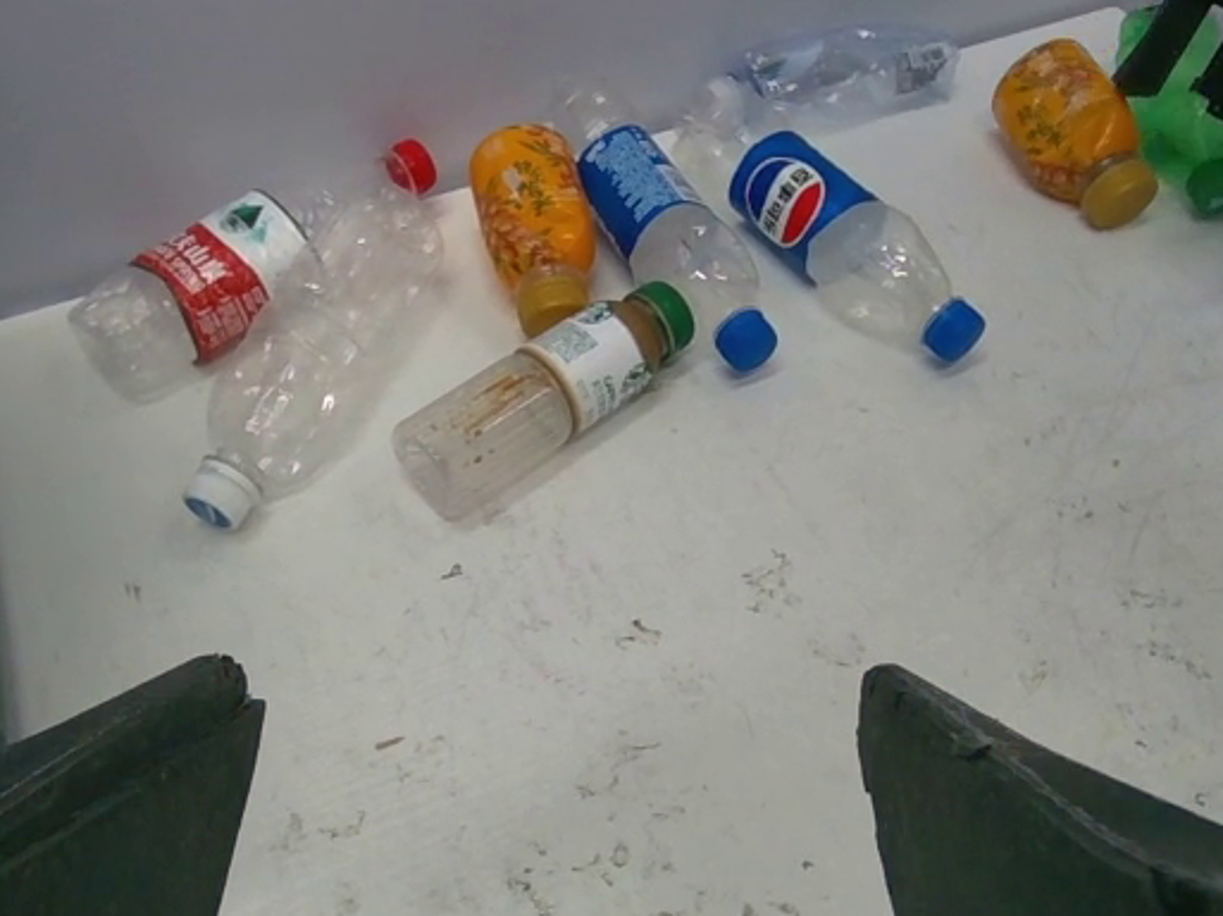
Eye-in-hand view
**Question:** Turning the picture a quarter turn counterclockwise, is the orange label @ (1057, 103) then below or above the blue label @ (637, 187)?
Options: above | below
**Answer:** above

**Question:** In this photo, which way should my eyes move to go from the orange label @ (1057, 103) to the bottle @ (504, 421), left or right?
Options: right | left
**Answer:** left

